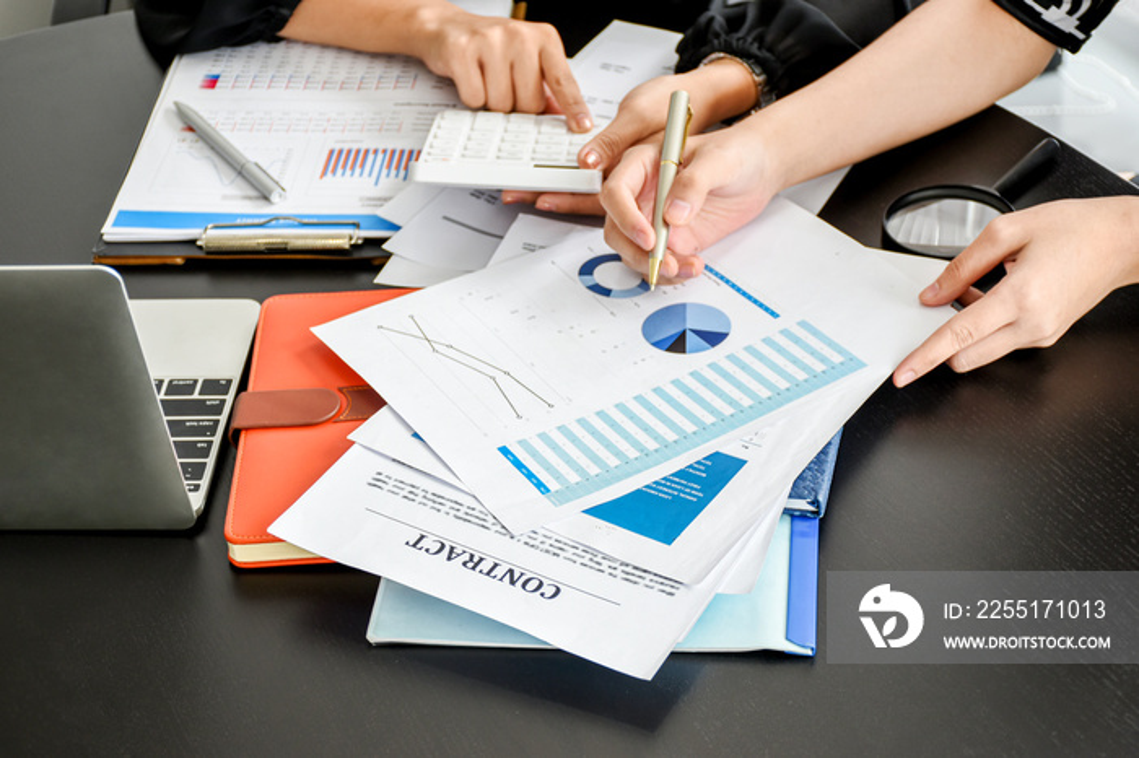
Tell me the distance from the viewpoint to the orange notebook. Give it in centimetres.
74.0

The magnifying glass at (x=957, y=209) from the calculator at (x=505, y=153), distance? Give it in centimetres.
27.9

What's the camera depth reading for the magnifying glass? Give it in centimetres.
87.5

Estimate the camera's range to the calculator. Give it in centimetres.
89.2

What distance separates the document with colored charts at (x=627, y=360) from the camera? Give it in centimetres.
76.6

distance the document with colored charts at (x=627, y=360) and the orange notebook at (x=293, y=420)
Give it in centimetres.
17.8

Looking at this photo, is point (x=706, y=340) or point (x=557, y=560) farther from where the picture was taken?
point (x=706, y=340)

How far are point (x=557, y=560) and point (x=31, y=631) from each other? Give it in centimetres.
24.9

